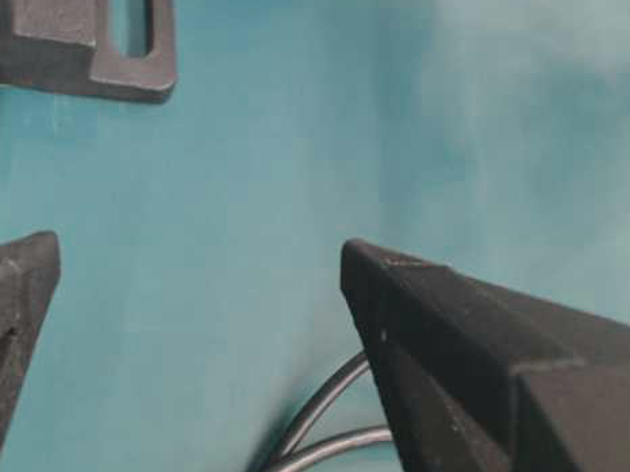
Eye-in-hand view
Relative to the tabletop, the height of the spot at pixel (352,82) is 0.0 centimetres.
